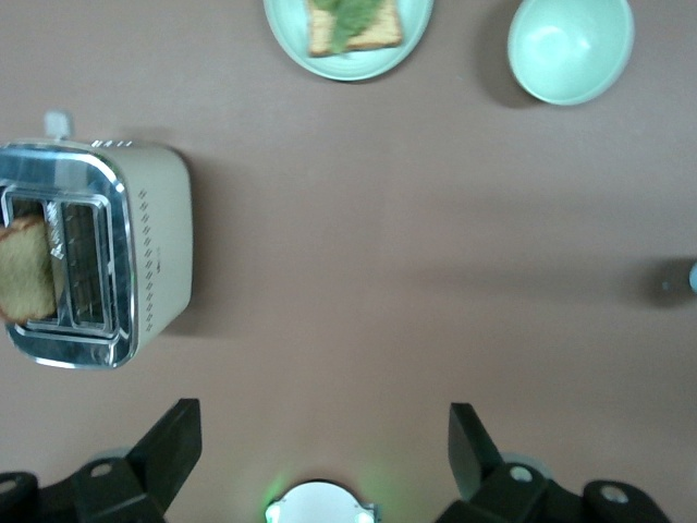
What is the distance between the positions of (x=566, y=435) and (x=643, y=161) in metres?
0.44

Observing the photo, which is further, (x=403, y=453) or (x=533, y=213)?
(x=403, y=453)

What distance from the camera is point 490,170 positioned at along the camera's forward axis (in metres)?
0.58

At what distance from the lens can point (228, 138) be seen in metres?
0.57

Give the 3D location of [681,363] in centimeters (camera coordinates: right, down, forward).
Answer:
(50.8, 15.0, 64.5)

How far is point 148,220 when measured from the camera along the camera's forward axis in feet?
1.53

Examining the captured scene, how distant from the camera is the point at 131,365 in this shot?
67.8 cm

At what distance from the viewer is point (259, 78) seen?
55.3 cm

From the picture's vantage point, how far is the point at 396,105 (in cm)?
55.7

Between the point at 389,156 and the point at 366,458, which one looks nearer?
the point at 389,156

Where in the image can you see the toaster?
(98, 253)

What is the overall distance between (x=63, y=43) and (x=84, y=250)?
0.30 m

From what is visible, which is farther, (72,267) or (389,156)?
(389,156)

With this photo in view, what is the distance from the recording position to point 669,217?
585 millimetres

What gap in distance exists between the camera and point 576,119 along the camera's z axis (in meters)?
0.55

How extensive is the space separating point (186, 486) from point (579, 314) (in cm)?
71.9

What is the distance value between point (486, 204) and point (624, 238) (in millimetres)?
205

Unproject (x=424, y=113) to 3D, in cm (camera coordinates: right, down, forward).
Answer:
(9.6, -20.2, 55.9)
